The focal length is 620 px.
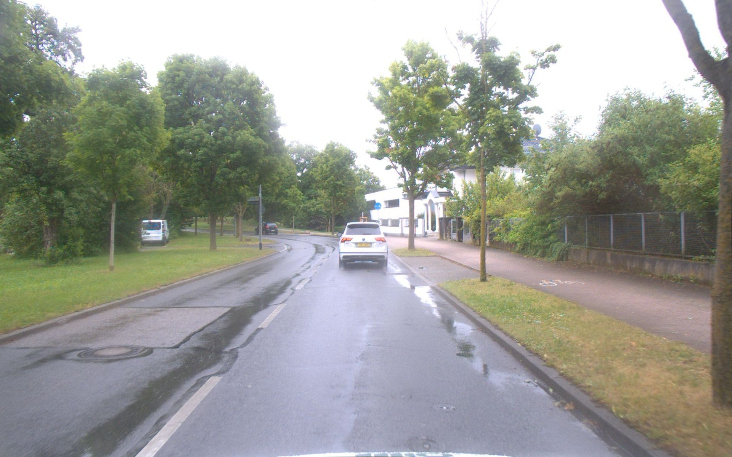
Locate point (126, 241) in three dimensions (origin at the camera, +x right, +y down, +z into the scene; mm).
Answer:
(-13222, 851, 33205)

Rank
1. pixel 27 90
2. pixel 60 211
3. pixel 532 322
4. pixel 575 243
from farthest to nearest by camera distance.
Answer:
1. pixel 60 211
2. pixel 575 243
3. pixel 27 90
4. pixel 532 322

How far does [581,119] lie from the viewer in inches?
943

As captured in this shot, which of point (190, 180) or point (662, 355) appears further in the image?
point (190, 180)

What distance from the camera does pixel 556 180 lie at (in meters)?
18.0

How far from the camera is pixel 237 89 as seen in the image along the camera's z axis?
3258 cm

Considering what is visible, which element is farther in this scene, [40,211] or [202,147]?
[202,147]

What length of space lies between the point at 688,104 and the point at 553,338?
37.2 ft

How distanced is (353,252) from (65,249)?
12.6m

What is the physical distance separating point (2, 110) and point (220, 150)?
20.1m

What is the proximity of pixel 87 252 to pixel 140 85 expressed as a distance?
1392cm

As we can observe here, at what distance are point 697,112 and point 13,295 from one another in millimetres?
16722

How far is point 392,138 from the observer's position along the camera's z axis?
32417 mm

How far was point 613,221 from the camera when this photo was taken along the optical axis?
18.3 metres

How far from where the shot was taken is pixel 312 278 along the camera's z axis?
1906 cm

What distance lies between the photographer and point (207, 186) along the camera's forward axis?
107 ft

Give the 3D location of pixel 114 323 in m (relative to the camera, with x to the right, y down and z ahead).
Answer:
(-4.14, 1.51, 9.88)

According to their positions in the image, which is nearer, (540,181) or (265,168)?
(540,181)

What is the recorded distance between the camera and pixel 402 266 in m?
24.6

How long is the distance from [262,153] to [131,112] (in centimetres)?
1257

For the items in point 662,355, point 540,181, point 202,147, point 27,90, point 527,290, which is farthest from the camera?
point 202,147

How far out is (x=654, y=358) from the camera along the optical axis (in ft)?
22.1

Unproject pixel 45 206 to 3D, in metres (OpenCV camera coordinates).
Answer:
(-13.32, -0.70, 25.07)
